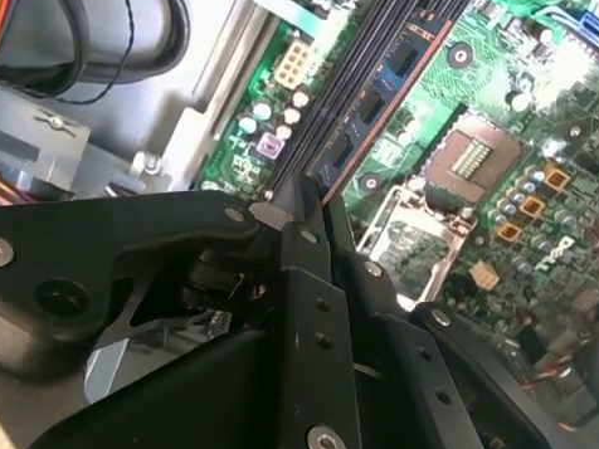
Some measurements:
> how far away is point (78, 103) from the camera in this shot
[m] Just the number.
0.248
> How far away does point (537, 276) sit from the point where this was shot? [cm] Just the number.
30.0
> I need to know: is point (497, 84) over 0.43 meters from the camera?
No
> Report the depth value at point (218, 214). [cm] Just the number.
10.8
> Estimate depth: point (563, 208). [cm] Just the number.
27.6
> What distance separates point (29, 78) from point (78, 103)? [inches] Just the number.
1.3
